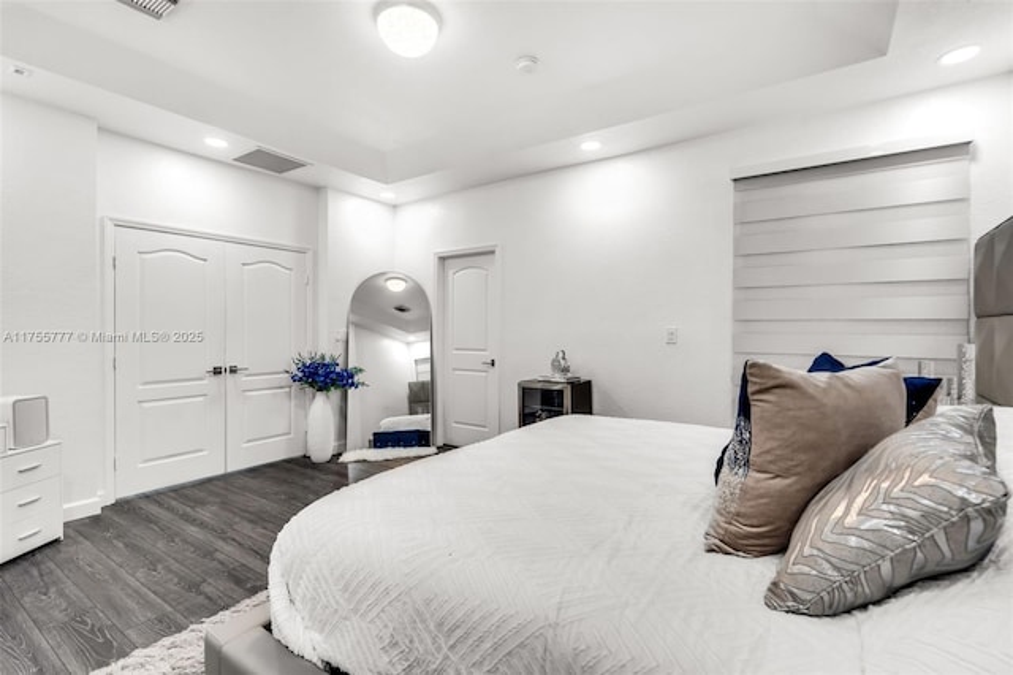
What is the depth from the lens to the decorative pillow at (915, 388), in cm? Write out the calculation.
Opposite edges: (811, 361), (936, 408)
Physical span parallel to the image plane ~ 35.3 cm
Span in the image = sqrt((936 - 811)**2 + (408 - 361)**2) = 134 px
Focal length ~ 480 px
Depth = focal length * physical span / span in the image = 480 * 35.3 / 134 = 126.4 cm
